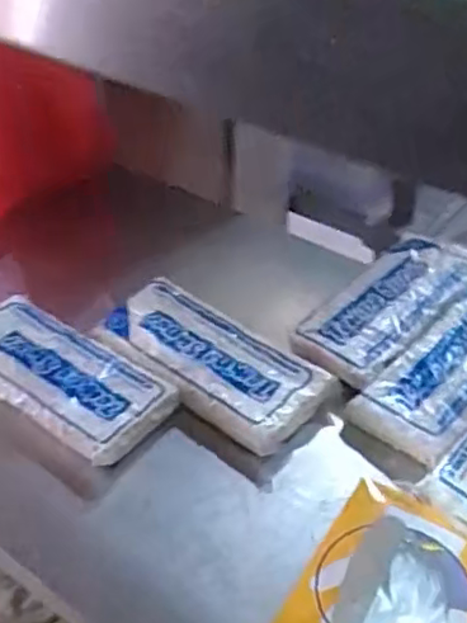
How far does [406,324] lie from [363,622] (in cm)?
28.8

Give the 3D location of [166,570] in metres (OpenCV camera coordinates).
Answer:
(-0.050, 0.193, 0.531)

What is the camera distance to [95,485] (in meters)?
0.582

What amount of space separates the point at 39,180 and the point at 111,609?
0.621 metres

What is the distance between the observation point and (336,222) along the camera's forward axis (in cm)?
120.1

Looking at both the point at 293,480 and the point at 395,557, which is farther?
the point at 293,480

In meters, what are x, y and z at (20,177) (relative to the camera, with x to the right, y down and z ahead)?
(-0.285, -0.180, 0.985)

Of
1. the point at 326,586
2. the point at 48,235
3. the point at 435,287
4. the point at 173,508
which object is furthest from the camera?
the point at 48,235

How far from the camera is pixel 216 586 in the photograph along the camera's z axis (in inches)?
20.37

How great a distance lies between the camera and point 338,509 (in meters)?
0.554

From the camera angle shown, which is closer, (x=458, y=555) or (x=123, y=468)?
(x=458, y=555)

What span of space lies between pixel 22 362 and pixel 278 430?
234mm

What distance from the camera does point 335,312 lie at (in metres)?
0.687

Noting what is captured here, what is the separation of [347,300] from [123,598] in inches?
13.44

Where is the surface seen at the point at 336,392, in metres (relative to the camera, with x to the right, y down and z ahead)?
(0.090, 0.071, 0.632)

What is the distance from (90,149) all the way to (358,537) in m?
0.528

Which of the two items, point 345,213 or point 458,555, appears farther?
point 345,213

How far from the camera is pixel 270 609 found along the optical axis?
490 millimetres

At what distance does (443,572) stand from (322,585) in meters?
0.087

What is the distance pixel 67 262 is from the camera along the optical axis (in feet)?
3.413

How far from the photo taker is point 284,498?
0.574 m

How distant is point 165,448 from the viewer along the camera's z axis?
0.610 meters

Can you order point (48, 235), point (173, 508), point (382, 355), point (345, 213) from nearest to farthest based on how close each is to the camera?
point (173, 508)
point (382, 355)
point (48, 235)
point (345, 213)
